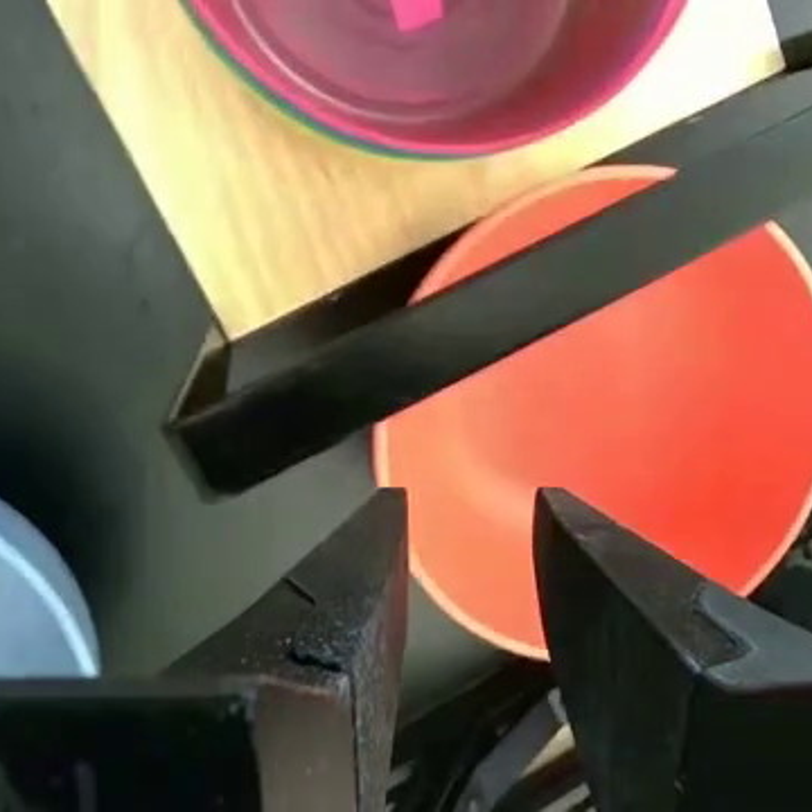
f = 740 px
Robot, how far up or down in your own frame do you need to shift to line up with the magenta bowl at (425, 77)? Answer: Up 71 mm
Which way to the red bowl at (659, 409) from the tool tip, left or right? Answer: Right
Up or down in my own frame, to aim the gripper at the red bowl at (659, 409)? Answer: Down
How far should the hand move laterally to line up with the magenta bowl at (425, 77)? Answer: Left 7 mm
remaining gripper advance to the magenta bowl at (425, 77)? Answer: 164 mm
